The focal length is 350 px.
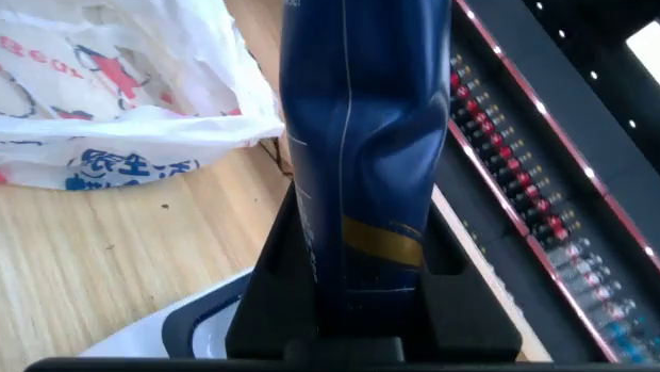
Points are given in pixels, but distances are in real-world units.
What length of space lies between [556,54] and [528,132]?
417 millimetres

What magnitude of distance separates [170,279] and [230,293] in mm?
78

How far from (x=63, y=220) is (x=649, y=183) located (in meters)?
2.122

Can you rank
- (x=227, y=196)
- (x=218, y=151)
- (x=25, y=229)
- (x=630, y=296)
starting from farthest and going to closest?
(x=630, y=296) → (x=227, y=196) → (x=218, y=151) → (x=25, y=229)

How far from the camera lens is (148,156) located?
251 mm

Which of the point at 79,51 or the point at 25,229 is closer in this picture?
the point at 25,229

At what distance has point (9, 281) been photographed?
0.169m

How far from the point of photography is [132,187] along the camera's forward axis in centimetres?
26.7

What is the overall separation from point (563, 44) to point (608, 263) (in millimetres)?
1098

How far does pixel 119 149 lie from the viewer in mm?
229

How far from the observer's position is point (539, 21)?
178.8cm

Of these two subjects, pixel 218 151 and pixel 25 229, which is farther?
pixel 218 151

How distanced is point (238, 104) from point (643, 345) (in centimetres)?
201.3

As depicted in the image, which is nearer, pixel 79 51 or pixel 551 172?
pixel 79 51

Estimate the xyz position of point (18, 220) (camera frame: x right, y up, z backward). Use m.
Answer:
(-0.169, -0.018, -0.187)

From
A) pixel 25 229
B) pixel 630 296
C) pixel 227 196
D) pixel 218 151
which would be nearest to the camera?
pixel 25 229

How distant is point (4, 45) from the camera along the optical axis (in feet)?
0.793

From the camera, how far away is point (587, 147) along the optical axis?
1.654 m

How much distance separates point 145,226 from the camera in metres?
0.256

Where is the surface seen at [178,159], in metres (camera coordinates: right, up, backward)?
(-0.120, 0.021, -0.274)

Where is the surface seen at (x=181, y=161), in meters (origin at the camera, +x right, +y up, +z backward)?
(-0.119, 0.020, -0.280)

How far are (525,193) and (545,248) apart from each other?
274 millimetres

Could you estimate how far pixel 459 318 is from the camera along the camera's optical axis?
0.222 ft
